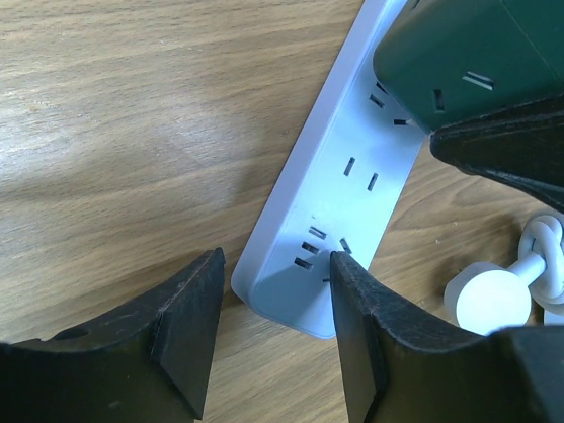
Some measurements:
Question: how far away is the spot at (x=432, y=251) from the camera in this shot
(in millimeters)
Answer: Approximately 212 millimeters.

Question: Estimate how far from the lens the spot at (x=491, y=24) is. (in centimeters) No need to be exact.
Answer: Maybe 9 centimeters.

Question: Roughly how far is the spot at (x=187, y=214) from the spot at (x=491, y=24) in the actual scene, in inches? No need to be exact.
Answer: Approximately 5 inches.

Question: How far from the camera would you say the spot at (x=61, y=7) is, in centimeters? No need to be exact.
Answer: 13 centimeters from the camera.

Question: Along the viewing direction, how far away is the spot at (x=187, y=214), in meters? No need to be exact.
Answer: 0.15 meters.

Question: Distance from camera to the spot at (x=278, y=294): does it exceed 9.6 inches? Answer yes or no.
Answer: No.

